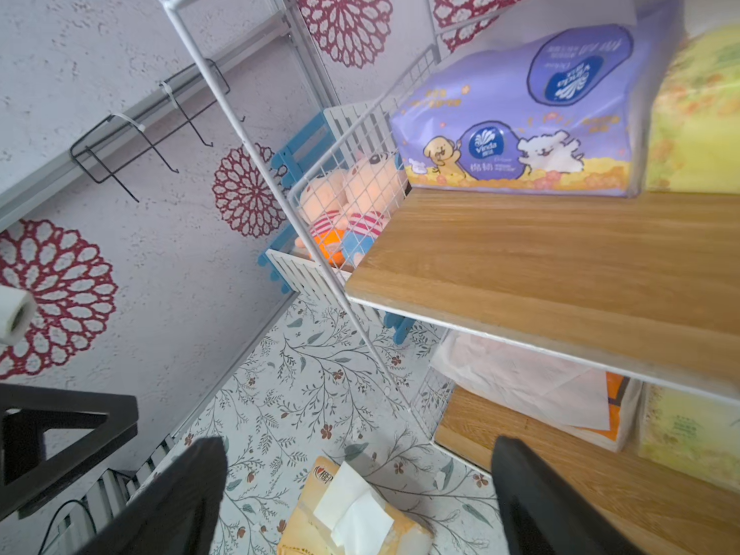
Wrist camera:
how far away is the spot at (738, 444) from the camera in this shot
=> 248 mm
What is the true 3D distance from the spot at (632, 445) to the spot at (208, 129)?
=> 679 mm
How far back from the lens is the spot at (452, 219)?
=> 229 mm
Report the depth value at the spot at (208, 129).
=> 559 mm
How much is the distance from the spot at (452, 219) to the spot at (486, 60)?
=> 91 mm
Depth reading at the spot at (351, 226)?
=> 499 mm
